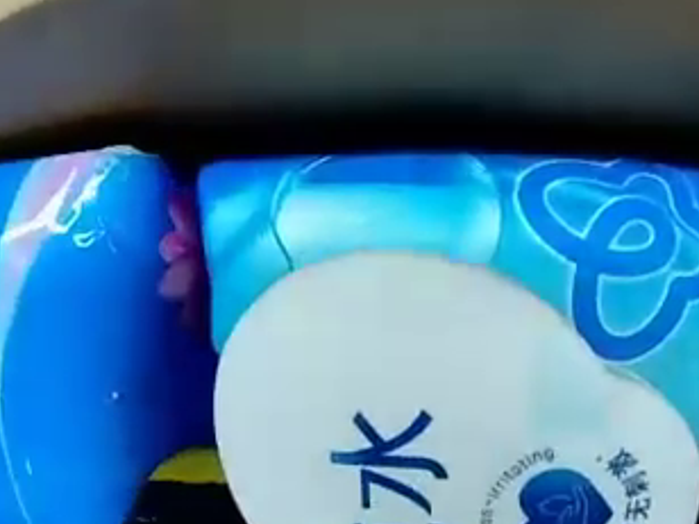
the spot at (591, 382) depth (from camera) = 2.1 inches
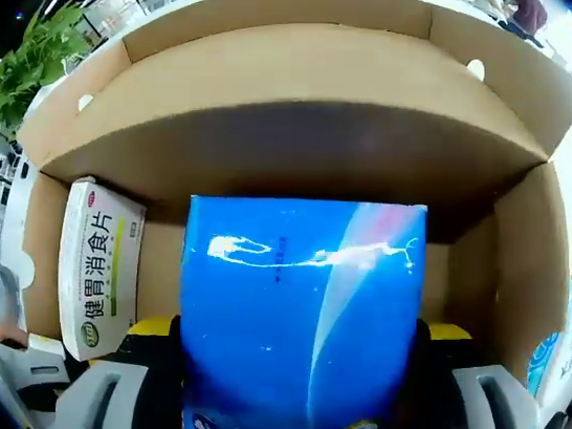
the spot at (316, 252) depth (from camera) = 2.6 inches
